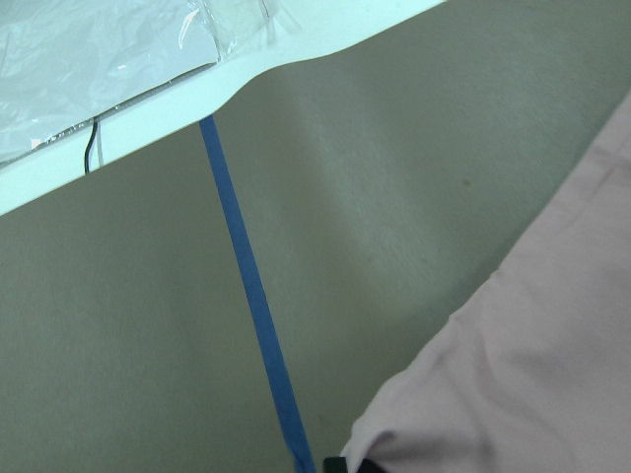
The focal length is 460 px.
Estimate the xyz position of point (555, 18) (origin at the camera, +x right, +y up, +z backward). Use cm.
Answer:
(13.3, 12.3, -25.3)

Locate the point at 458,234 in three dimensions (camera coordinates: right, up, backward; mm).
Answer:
(69, 2, -220)

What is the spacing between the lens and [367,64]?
27.6cm

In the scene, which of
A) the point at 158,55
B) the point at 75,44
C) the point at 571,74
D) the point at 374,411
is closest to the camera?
the point at 374,411

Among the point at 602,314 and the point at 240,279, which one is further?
the point at 240,279

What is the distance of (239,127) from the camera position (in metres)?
0.283

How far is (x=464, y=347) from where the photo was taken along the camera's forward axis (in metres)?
0.198

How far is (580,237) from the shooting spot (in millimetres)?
205

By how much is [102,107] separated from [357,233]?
37.3cm

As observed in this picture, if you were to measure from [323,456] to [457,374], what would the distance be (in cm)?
6.7

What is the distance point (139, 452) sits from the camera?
0.221m

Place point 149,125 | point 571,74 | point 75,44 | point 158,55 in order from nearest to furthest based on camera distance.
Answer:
point 571,74
point 149,125
point 158,55
point 75,44

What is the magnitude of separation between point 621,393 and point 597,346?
1.9cm

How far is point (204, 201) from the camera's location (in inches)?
10.60

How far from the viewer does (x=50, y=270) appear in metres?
0.281

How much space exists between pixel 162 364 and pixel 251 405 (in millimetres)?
55

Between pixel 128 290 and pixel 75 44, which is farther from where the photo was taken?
pixel 75 44

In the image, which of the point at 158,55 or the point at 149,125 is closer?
the point at 149,125

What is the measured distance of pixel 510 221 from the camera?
0.216m

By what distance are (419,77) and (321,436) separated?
0.198 metres

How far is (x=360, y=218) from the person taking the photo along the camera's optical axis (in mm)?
238

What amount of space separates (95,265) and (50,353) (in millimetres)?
54

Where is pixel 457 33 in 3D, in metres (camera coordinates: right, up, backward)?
(0.083, 0.120, -0.267)
